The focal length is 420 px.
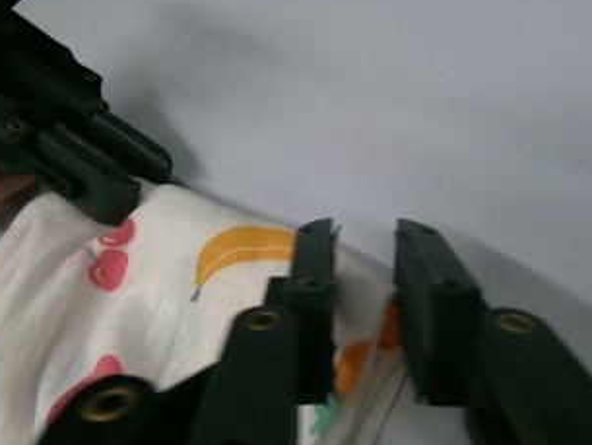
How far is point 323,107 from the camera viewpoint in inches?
6.50

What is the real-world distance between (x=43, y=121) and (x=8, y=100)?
0.02m

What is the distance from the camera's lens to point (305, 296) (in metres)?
0.07

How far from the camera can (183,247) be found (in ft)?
0.46

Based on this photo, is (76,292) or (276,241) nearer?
(276,241)

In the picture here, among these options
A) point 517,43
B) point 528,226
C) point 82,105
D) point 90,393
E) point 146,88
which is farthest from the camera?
point 146,88

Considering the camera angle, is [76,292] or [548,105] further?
[76,292]

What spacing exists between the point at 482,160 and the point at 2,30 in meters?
0.20

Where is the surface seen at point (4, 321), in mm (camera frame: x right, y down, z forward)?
(-93, 32, 140)

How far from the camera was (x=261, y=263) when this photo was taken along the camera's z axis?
0.11m

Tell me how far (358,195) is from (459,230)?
35 millimetres

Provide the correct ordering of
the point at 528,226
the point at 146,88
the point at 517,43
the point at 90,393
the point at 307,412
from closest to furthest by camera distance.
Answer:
the point at 90,393
the point at 307,412
the point at 528,226
the point at 517,43
the point at 146,88

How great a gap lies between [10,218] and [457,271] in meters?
0.24

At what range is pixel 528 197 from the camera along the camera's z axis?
0.11 m

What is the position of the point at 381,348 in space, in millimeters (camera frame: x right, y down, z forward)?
(19, 28, 91)

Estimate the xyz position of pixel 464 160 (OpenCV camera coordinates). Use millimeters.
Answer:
(52, -19, 127)

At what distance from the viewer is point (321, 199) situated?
0.14 meters

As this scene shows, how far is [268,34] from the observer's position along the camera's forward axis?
210 millimetres

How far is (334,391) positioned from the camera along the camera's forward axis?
0.277ft

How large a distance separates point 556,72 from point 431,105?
0.04 meters

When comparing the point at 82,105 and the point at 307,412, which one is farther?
the point at 82,105

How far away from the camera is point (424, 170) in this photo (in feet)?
0.43
